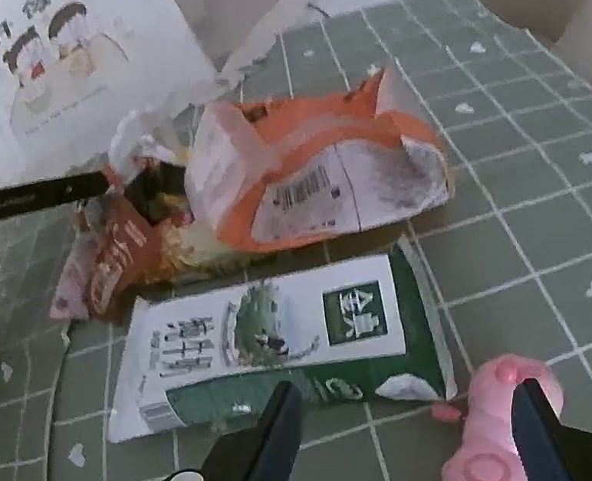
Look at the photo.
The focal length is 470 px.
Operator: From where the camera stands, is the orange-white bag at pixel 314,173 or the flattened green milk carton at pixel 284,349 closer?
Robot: The flattened green milk carton
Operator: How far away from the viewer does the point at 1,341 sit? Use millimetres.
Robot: Around 328mm
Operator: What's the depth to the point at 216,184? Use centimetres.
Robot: Around 23cm
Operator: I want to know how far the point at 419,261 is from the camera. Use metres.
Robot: Around 0.24m
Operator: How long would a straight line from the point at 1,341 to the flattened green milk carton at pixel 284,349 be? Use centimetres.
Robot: Around 27cm
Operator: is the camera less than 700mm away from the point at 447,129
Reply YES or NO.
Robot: YES
